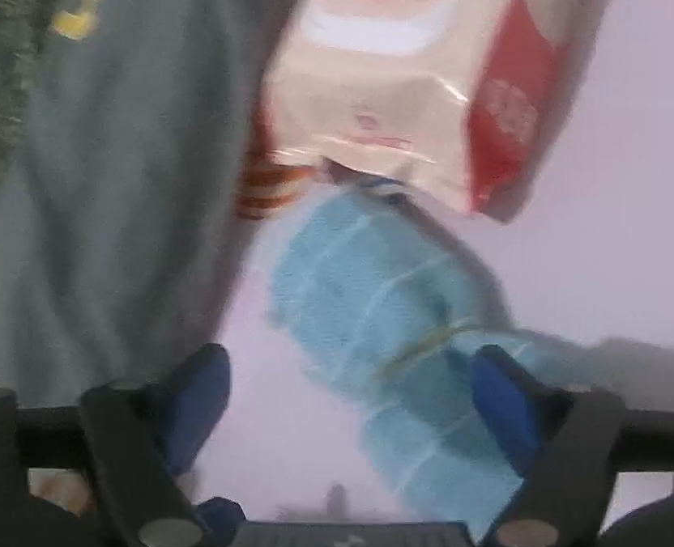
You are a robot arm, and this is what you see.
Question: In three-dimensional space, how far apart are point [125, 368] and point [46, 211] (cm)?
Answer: 9.0cm

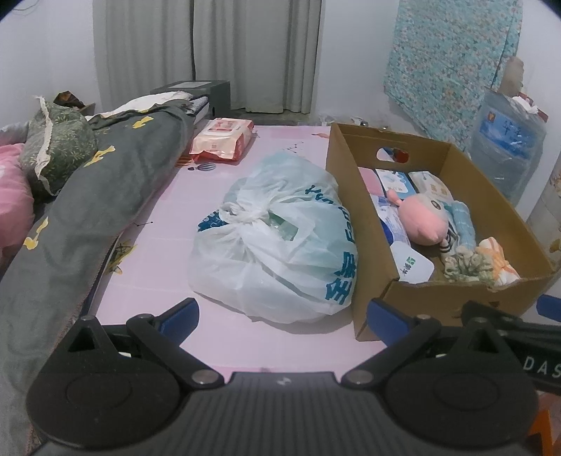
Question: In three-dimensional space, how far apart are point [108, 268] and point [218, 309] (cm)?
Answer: 18.0cm

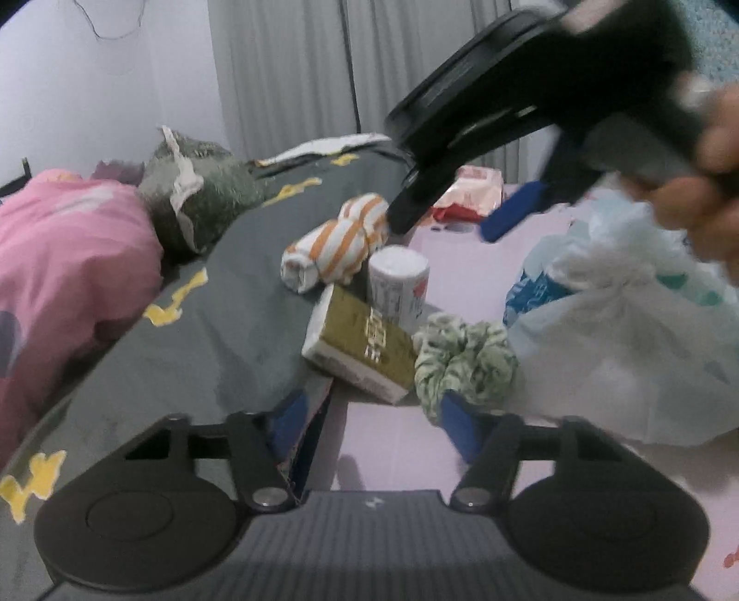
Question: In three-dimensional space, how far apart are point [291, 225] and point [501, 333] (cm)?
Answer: 20.3cm

